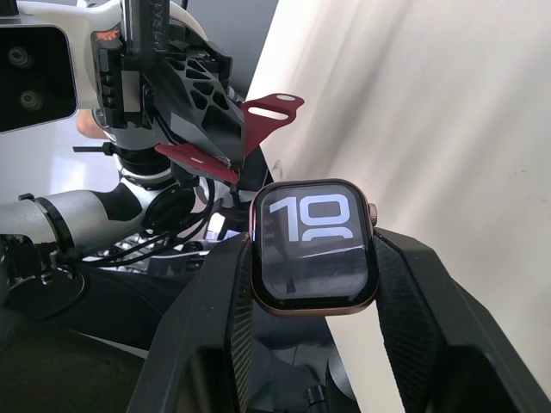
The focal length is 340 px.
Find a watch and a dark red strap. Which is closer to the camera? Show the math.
Watch: at (314, 245), depth ≈ 9.3 cm
Dark red strap: at (258, 126), depth ≈ 13.8 cm
Comparison: 9.3 < 13.8
Closer: watch
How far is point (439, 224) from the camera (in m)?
0.16
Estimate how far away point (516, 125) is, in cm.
13.3
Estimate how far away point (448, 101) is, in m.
0.17
